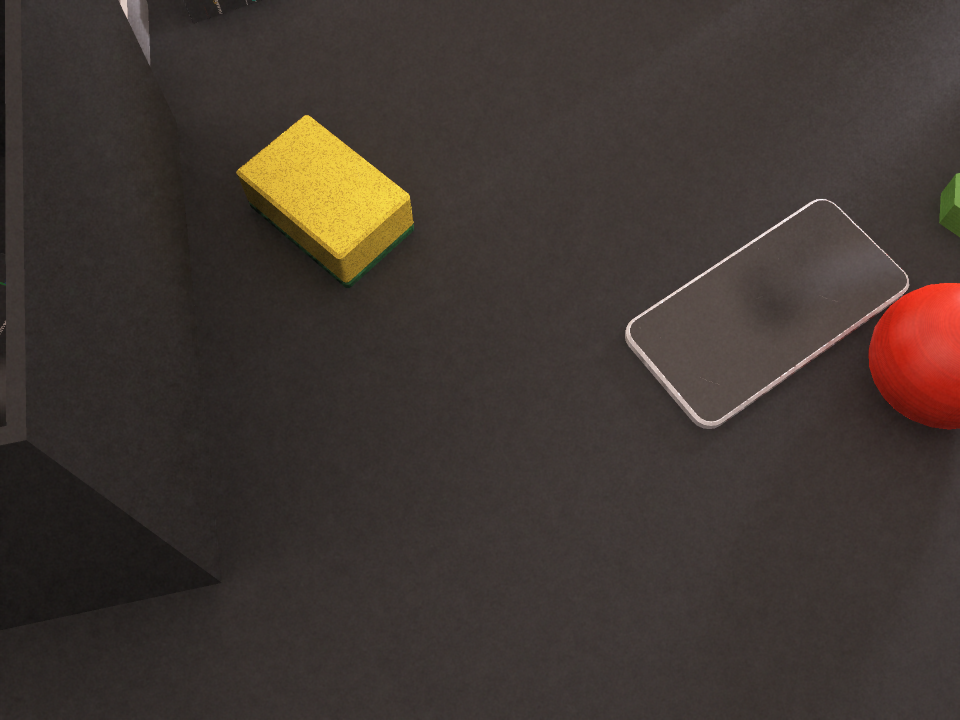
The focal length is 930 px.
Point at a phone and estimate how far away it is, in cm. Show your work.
Location: (765, 312)
Endpoints: (729, 256), (805, 363)
Apparent size = sqrt((805 - 729)^2 + (363 - 256)^2) = 131 px
Physical size ≈ 7.6 cm
Distance from the camera = focal length * physical size / apparent size = 930 * 7.6 / 131 = 54.0 cm
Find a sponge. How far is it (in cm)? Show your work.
Location: (327, 200)
Endpoints: (266, 147), (389, 251)
Apparent size = sqrt((389 - 266)^2 + (251 - 147)^2) = 161 px
Physical size ≈ 9.4 cm
Distance from the camera = focal length * physical size / apparent size = 930 * 9.4 / 161 = 54.3 cm
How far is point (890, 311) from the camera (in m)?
0.485
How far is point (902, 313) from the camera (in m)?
0.473
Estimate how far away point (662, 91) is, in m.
0.603
